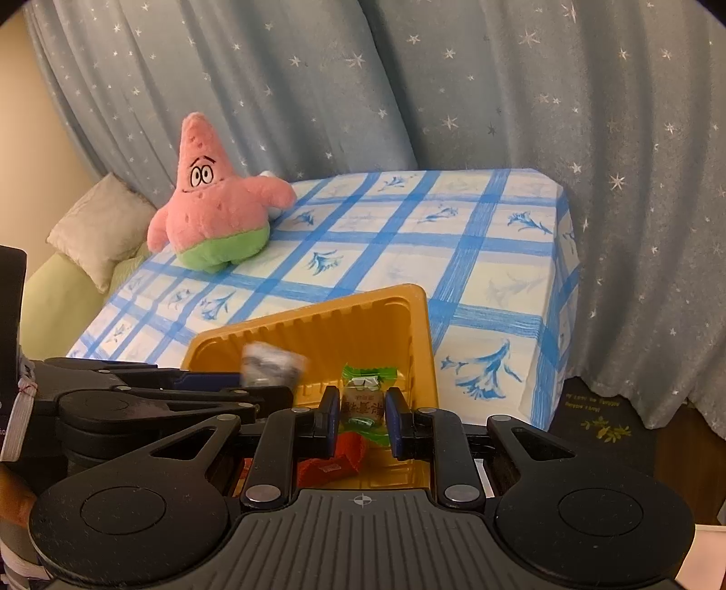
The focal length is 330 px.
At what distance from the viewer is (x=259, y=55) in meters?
0.57

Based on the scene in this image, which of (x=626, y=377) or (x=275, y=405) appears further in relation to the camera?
(x=626, y=377)

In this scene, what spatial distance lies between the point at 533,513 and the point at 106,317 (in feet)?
2.55

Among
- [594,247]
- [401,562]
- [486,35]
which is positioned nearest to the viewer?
[401,562]

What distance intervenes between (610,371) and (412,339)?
34.93 inches

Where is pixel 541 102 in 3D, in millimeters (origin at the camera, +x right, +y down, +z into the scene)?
(282, -333, 403)

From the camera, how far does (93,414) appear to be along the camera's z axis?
0.10 meters

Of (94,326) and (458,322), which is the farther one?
(94,326)

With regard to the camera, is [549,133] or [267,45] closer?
[549,133]

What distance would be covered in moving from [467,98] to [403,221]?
11.26 inches

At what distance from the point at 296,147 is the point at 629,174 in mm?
729

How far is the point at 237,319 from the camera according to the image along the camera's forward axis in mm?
408

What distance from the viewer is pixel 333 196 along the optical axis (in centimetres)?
58.8

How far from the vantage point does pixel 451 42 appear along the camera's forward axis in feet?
1.38

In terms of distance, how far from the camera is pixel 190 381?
19.8 cm

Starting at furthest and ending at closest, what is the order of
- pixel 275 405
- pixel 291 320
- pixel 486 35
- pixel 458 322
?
1. pixel 486 35
2. pixel 458 322
3. pixel 291 320
4. pixel 275 405

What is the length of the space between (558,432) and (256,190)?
0.99m

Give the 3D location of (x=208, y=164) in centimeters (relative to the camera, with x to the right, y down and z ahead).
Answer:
(-22.9, -22.4, 43.7)

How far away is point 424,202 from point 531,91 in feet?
0.87

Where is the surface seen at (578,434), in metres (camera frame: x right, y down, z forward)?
(0.642, 0.355, 0.813)

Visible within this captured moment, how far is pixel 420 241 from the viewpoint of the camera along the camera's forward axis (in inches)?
15.87

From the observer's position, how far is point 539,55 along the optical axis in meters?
0.34

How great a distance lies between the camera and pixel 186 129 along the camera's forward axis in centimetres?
40.0
